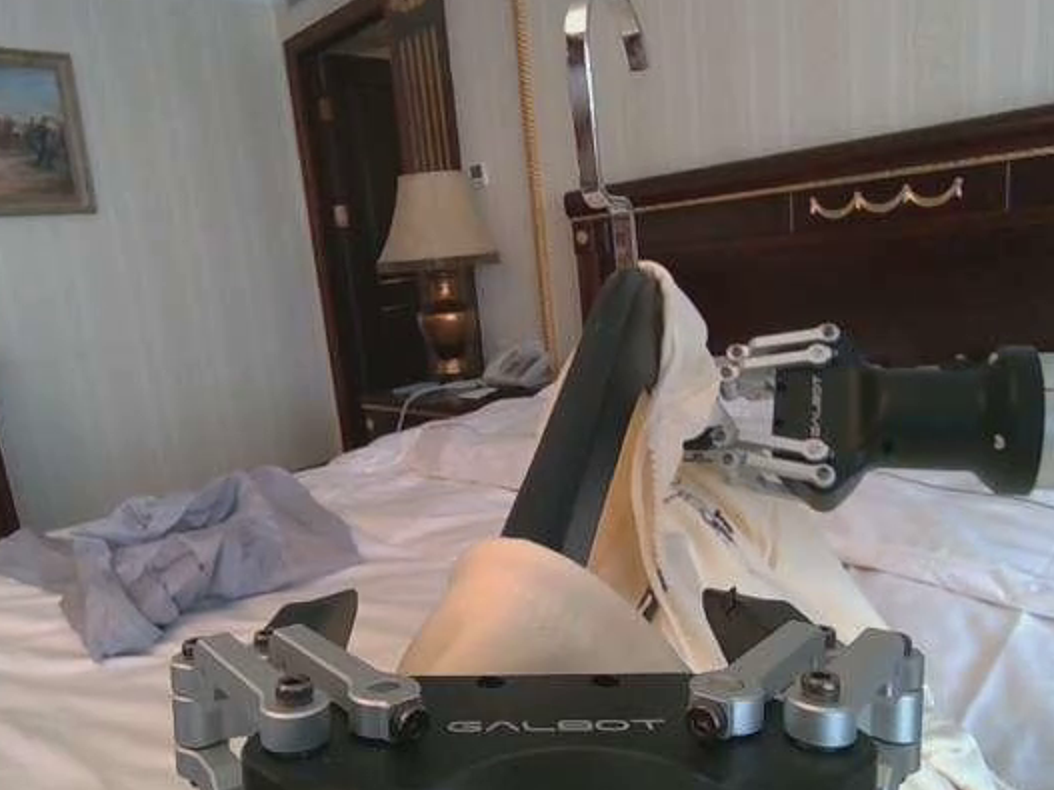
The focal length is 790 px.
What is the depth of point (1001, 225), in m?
1.677
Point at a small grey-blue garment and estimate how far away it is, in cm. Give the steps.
Pixel: (253, 535)
Endpoints: (61, 596), (339, 517)
Size in the image = √((339 − 61)² + (596 − 517)²) = 289 px
Physical size ≈ 42.3 cm
Depth = focal length × physical size ÷ size in the image = 790 × 42.3 ÷ 289 = 115.6 cm
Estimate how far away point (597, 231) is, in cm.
245.5
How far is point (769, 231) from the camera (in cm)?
206.0
